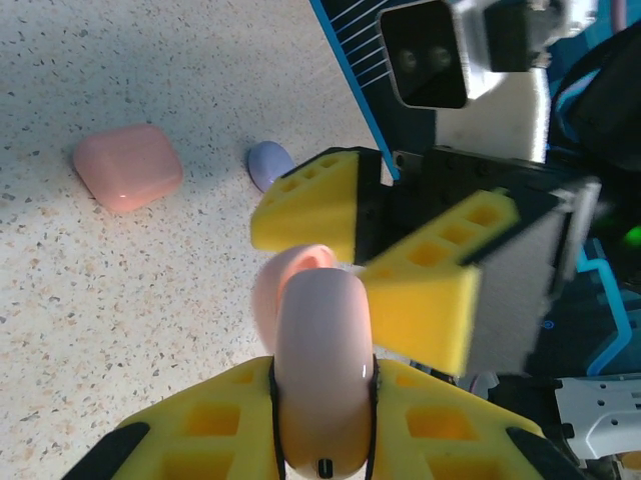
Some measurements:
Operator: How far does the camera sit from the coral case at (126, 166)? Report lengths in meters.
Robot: Close to 0.212 m.
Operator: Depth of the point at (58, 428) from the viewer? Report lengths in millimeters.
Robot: The camera is 170 mm from the point at (58, 428).
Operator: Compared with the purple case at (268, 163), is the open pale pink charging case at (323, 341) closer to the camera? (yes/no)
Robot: yes
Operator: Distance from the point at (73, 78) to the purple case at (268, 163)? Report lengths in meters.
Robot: About 0.145 m apart.
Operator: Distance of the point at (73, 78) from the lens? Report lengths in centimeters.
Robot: I'd say 22.3 cm.
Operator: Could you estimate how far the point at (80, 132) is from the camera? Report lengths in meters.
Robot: Around 0.217 m.
